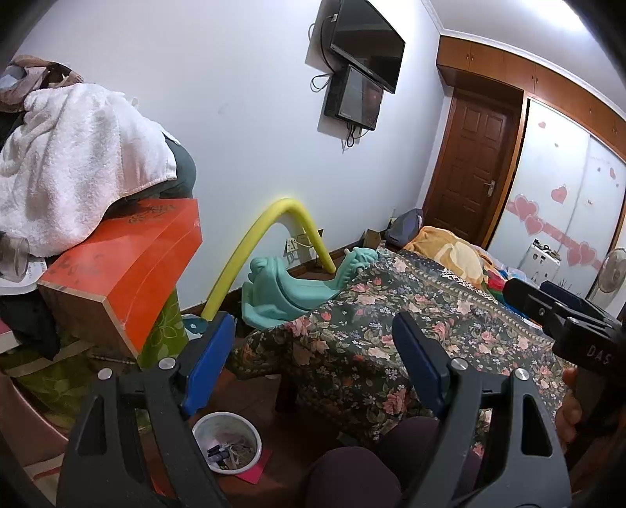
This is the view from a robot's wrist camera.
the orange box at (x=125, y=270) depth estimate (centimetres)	19.4
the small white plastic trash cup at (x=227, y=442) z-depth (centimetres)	53.8
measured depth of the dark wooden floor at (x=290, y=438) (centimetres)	63.3
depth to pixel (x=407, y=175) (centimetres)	224.6
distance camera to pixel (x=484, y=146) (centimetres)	217.1
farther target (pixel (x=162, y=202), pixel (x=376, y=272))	pixel (x=376, y=272)
